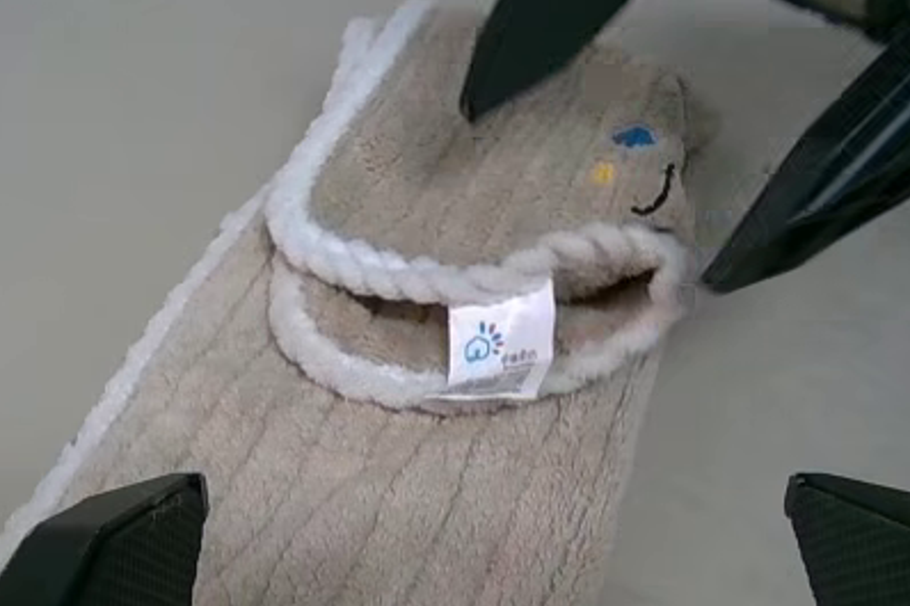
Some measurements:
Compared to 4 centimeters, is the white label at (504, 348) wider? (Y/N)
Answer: N
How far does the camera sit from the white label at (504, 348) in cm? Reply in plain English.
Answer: Along the camera's viewing axis, the white label at (504, 348) is 19.6 centimeters out.
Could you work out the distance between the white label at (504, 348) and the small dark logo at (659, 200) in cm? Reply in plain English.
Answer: The 3D distance between the white label at (504, 348) and the small dark logo at (659, 200) comes to 7.3 centimeters.
